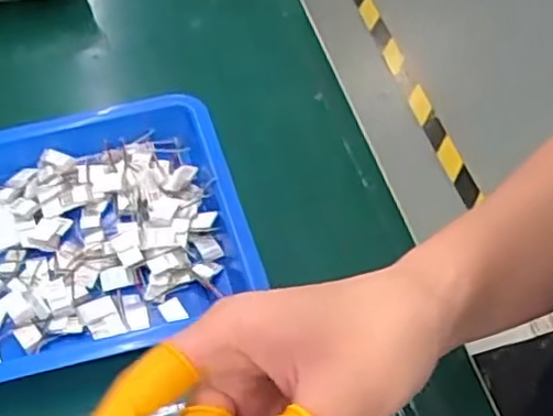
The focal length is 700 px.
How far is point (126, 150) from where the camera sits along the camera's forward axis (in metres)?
0.427

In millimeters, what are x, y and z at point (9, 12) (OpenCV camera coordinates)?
(-204, -148, 536)

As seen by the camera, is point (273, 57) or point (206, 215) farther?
point (273, 57)

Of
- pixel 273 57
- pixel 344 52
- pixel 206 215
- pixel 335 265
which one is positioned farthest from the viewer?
pixel 344 52

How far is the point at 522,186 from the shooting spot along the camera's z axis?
0.337 m

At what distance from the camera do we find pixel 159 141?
17.37 inches

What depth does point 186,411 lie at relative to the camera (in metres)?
0.231

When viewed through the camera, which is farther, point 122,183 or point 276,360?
point 122,183

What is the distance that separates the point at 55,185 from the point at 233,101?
14.8 centimetres

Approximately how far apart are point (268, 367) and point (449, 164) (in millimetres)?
1359

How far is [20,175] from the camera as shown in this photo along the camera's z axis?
0.420 m

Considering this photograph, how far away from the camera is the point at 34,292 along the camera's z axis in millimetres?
361

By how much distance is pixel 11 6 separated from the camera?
53.5cm

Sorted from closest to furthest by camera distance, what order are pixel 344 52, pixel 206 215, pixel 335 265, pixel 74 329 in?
pixel 74 329 → pixel 206 215 → pixel 335 265 → pixel 344 52

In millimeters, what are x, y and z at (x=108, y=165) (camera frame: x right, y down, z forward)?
(-101, -25, 419)

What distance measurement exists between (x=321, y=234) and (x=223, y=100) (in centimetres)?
12.3

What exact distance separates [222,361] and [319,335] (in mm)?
33

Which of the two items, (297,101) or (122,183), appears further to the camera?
(297,101)

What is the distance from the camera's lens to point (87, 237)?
395mm

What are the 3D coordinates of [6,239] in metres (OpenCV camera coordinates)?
(-0.156, 0.018, 0.391)

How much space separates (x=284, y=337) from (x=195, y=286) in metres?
0.156

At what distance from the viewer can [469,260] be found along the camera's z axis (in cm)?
26.3

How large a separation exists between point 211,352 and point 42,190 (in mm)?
223
